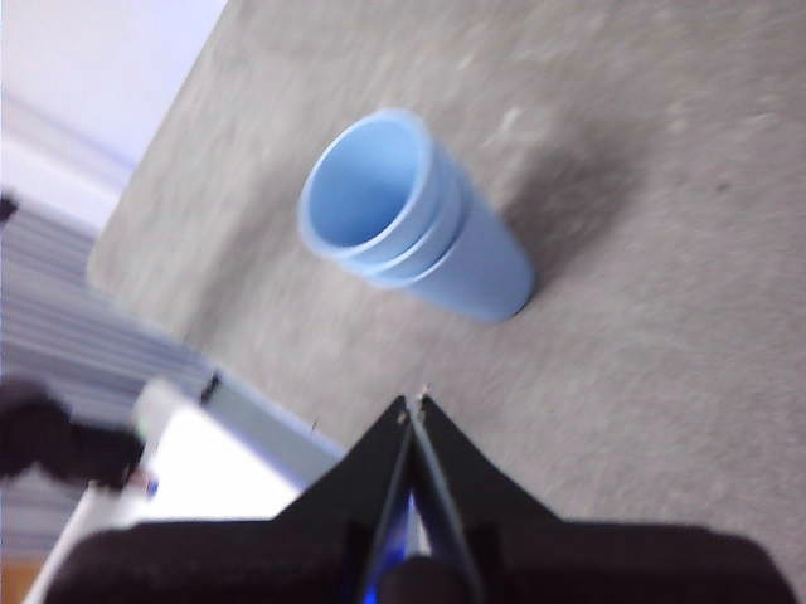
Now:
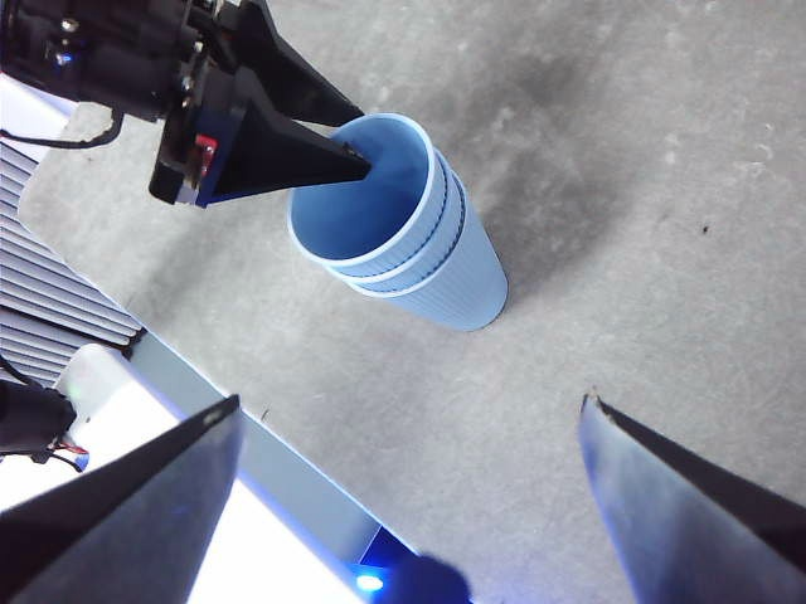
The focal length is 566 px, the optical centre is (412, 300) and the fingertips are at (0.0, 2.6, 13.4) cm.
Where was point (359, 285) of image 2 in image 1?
[378, 273]
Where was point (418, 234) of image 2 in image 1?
[423, 214]
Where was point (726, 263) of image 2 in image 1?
[749, 217]
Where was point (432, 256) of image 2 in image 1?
[441, 237]
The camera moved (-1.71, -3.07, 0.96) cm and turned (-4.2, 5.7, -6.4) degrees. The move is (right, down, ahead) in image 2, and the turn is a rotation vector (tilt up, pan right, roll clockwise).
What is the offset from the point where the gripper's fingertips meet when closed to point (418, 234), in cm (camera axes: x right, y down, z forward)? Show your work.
Same point in image 1: (423, 214)
Lens distortion: small
With the camera's turn undone = (423, 214) rotated by (4.2, -5.7, 6.4) degrees = (378, 169)
Disparity in y = 169 - 234 = -65 px
Pixels from centre = 169 - 300 = -131 px
Depth = (focal length × move down - pixels from centre × move ahead) / disparity = (566 × (-3.07) - (-131) × 0.96) / (-65) = (-1737.62 - (-125.76)) / (-65) = -1611.86 / (-65) = 24.8 cm
Right of the camera = (x - centre x) × depth / focal length = (418 - 412) × 24.8 / 566 = 0.3 cm
Down from the camera = (y - centre y) × depth / focal length = (234 - 300) × 24.8 / 566 = -2.9 cm
Offset = (right, down, depth) - fingertips = (0.3, -2.9, 24.8) - (0.0, 2.6, 13.4) = (0.3, -5.5, 11.4) cm
Is that point where the fingertips would close? no
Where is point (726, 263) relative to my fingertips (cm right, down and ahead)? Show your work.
Same point in image 1: (749, 217)
Lens distortion: small
With the camera's turn undone = (749, 217) rotated by (4.2, -5.7, 6.4) degrees = (689, 213)
Disparity in y = 213 - 263 = -50 px
Pixels from centre = 213 - 300 = -87 px
Depth = (focal length × move down - pixels from centre × move ahead) / disparity = (566 × (-3.07) - (-87) × 0.96) / (-50) = (-1737.62 - (-83.52)) / (-50) = -1654.1 / (-50) = 33.1 cm
Right of the camera ≈ 18.1 cm
Down from the camera ≈ -2.1 cm
Offset = (right, down, depth) - fingertips = (18.1, -2.1, 33.1) - (0.0, 2.6, 13.4) = (18.1, -4.7, 19.7) cm
Is that point where the fingertips would close? no
